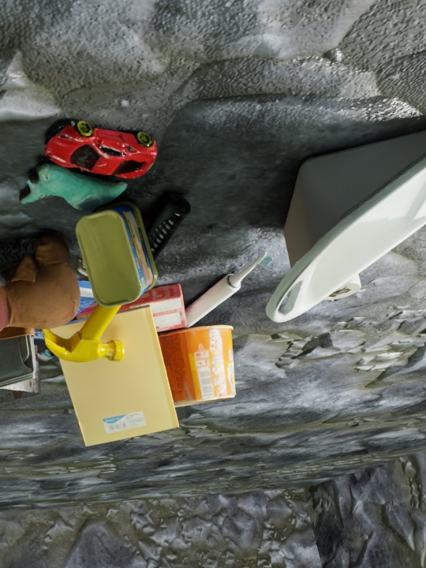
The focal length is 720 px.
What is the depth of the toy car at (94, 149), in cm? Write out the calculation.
Edges: (45, 139), (156, 159)
Actual size parallel to the image plane ≈ 10.4 cm
Size in pixels = √((156 − 45)² + (159 − 139)²) = 113 px
Distance from the camera = focal length × actual size / size in pixels = 720 × 10.4 / 113 = 66.3 cm
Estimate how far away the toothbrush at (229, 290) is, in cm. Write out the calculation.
Edges: (186, 320), (267, 254)
Actual size parallel to the image plane ≈ 14.8 cm
Size in pixels = √((267 − 186)² + (320 − 254)²) = 104 px
Distance from the camera = focal length × actual size / size in pixels = 720 × 14.8 / 104 = 102.5 cm
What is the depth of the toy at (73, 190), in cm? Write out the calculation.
Edges: (26, 180), (123, 192)
Actual size parallel to the image plane ≈ 9.7 cm
Size in pixels = √((123 − 26)² + (192 − 180)²) = 98 px
Distance from the camera = focal length × actual size / size in pixels = 720 × 9.7 / 98 = 71.3 cm
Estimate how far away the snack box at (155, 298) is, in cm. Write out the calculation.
Edges: (76, 319), (183, 300)
Actual size parallel to the image plane ≈ 15.5 cm
Size in pixels = √((183 − 76)² + (319 − 300)²) = 109 px
Distance from the camera = focal length × actual size / size in pixels = 720 × 15.5 / 109 = 102.4 cm
